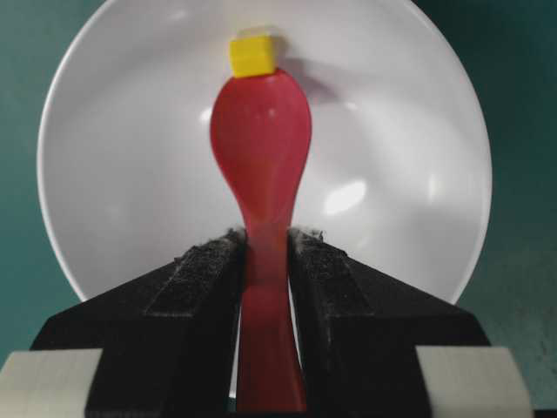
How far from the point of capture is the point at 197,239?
0.784 ft

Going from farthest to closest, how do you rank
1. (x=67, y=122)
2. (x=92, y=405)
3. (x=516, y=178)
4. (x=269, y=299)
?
(x=516, y=178) → (x=67, y=122) → (x=269, y=299) → (x=92, y=405)

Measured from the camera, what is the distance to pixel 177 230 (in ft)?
0.771

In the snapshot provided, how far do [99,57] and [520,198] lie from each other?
0.169 metres

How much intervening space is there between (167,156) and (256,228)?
8.0cm

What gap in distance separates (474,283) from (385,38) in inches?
4.62

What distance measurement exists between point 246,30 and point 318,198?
73mm

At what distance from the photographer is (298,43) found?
20.6 centimetres

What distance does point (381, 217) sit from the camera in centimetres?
22.0

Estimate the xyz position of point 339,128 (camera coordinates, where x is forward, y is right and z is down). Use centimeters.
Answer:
(22.1, 2.5, -3.5)

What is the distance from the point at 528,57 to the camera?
0.214 meters

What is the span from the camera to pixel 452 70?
16.0cm

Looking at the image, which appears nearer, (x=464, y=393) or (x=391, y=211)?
(x=464, y=393)

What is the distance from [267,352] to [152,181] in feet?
0.346

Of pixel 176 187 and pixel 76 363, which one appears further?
pixel 176 187

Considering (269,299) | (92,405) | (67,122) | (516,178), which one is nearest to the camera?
(92,405)

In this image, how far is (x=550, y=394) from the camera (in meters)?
0.247

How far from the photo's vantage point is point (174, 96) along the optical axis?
8.64 inches

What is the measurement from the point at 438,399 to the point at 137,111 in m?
0.171

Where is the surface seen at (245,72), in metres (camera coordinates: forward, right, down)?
(0.185, -0.010, -0.047)

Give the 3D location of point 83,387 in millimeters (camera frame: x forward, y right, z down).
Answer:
(73, -25, 22)

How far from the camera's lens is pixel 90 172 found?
0.208 meters

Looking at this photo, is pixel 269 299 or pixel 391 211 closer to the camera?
pixel 269 299
